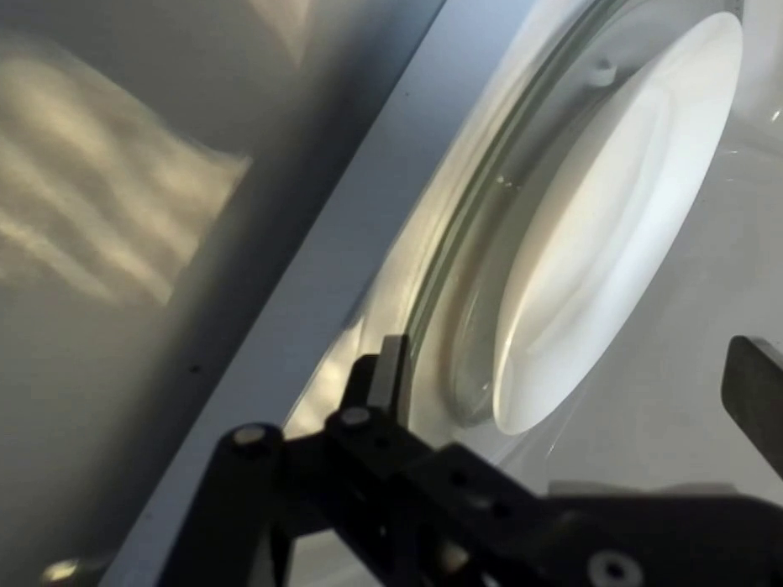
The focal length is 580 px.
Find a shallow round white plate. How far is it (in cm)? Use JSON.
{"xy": [616, 203], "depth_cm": 27.6}
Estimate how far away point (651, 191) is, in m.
0.290
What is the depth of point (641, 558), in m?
0.071
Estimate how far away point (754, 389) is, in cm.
14.5
